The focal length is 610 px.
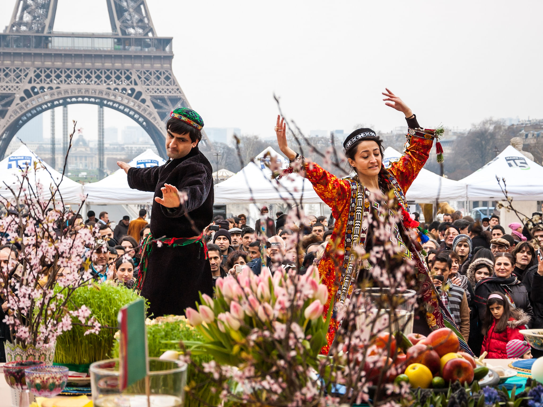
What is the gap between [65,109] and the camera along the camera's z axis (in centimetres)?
7888

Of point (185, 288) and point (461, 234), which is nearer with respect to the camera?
point (185, 288)

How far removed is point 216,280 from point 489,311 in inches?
152

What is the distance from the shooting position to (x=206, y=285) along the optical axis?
2.96 metres

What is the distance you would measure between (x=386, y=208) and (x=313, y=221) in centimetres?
953

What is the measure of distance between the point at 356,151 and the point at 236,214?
27.8 metres

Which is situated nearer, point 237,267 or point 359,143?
point 359,143

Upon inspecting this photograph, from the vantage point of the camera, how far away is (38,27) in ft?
162

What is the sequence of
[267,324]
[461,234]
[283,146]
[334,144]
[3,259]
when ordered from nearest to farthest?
1. [267,324]
2. [334,144]
3. [283,146]
4. [3,259]
5. [461,234]

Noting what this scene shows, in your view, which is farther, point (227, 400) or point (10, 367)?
point (10, 367)

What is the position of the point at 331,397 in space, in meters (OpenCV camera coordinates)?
(0.12, 0.38, 1.19)

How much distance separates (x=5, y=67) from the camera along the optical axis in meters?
43.4

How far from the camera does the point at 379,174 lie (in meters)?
3.24

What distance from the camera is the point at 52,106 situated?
42.5 meters

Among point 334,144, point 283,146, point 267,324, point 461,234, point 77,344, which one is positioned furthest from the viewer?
point 461,234

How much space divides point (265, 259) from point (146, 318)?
0.92m

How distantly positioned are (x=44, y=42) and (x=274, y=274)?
51168 mm

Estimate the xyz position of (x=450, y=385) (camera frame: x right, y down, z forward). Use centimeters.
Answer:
(42, 42, 143)

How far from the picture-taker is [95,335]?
192cm

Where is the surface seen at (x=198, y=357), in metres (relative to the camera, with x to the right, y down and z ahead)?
(-0.17, 0.36, 1.44)

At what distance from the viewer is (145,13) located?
1912 inches

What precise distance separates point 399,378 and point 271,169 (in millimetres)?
602

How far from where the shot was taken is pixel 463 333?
462 centimetres
